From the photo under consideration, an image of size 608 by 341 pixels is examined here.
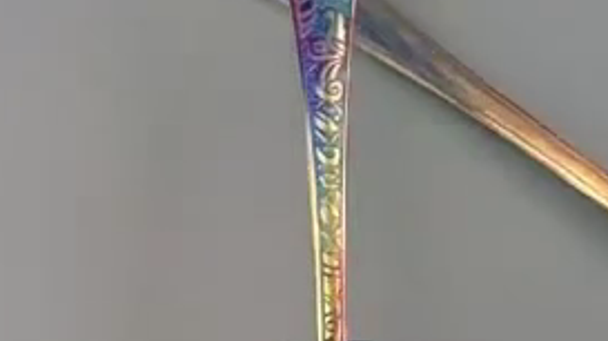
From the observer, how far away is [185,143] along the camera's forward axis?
172mm

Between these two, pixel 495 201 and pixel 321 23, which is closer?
pixel 321 23

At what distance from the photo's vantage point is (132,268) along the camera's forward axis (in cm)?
16.2

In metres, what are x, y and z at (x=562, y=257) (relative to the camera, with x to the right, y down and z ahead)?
(0.051, 0.018, 0.146)

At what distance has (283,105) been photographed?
0.17m

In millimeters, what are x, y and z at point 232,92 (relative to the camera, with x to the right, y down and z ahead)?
(-17, -18, 175)

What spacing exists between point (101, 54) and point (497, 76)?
9.7cm

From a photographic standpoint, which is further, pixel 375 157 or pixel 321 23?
pixel 375 157

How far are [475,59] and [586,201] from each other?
40 millimetres

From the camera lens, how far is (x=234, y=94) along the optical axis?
0.572 feet

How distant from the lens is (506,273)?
0.15 meters

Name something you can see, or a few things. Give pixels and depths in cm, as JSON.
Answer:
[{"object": "iridescent fork", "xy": [319, 105], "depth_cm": 11.2}]

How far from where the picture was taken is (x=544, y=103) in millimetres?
159

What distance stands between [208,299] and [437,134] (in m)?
0.06

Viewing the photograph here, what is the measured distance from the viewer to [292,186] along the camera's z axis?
0.534ft

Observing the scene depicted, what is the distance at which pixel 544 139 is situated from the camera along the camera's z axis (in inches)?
6.07

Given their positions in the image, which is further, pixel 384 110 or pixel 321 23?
pixel 384 110

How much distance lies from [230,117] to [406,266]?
0.06 meters
